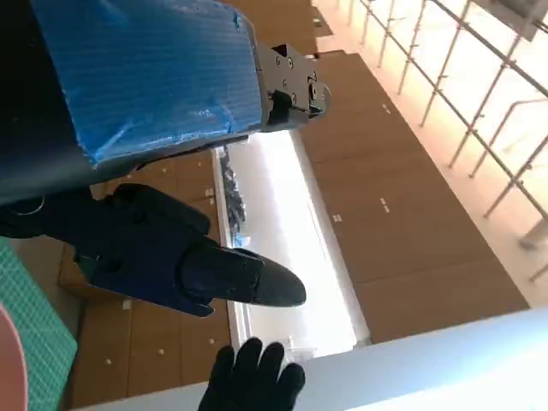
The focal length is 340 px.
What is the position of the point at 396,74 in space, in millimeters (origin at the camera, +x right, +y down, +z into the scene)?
(1374, -1481, 3701)

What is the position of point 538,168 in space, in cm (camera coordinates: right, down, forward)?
(198.3, -29.5, 248.5)

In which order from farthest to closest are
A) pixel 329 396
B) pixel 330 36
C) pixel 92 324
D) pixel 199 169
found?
pixel 330 36 > pixel 199 169 > pixel 92 324 > pixel 329 396

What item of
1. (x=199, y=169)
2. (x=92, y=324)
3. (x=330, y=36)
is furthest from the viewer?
(x=330, y=36)

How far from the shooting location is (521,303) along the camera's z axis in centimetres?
169.1

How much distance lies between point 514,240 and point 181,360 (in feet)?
7.762

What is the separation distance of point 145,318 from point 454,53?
345.6 cm

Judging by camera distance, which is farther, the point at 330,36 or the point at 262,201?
the point at 330,36

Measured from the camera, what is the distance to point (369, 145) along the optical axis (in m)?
2.475

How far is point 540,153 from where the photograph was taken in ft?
8.070

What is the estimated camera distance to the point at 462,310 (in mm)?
1676

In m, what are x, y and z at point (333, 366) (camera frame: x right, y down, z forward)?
(0.181, 0.475, 0.996)

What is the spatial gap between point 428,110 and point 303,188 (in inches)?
65.85

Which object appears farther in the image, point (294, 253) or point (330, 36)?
point (330, 36)

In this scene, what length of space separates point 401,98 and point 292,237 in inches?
84.95

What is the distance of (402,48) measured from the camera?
3621 mm

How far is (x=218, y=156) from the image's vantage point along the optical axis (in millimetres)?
2568

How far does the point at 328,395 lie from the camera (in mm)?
946

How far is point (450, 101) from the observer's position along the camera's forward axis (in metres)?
3.203

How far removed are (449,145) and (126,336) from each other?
9.739 feet

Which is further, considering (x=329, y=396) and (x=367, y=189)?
(x=367, y=189)

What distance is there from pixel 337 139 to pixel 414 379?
6.138 feet

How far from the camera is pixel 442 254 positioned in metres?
1.876
